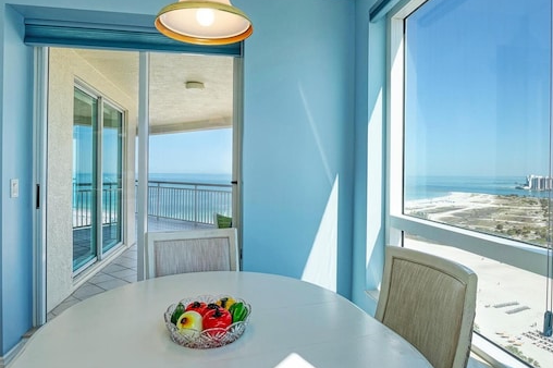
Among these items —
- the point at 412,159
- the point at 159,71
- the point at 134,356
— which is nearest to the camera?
the point at 134,356

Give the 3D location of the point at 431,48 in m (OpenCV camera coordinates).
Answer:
(0.90, -0.79, 2.00)

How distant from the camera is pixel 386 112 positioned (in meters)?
2.42

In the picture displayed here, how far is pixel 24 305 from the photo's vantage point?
2.48m

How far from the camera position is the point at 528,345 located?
1410mm

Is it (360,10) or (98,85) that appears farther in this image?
(98,85)

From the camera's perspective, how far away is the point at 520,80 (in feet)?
4.59

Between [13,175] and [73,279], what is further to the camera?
[73,279]

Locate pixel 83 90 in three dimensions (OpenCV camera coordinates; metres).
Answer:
(-1.65, -0.80, 2.97)

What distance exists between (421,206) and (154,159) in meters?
1.95

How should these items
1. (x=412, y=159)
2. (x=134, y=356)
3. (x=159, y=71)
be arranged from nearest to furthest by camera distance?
(x=134, y=356)
(x=412, y=159)
(x=159, y=71)

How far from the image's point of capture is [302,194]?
102 inches

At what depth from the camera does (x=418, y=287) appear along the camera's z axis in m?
1.29

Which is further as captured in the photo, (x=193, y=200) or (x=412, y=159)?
(x=193, y=200)

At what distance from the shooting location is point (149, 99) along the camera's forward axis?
8.77 feet

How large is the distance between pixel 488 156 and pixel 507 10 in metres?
0.62

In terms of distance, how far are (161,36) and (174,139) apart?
30.1 inches

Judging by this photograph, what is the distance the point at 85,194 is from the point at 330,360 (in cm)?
275

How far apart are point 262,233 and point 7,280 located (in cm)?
168

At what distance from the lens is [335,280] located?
265 cm

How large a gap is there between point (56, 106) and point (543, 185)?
3.10 m

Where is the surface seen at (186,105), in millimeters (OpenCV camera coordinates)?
(-704, -622, 2738)

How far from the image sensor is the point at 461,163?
1.74 meters
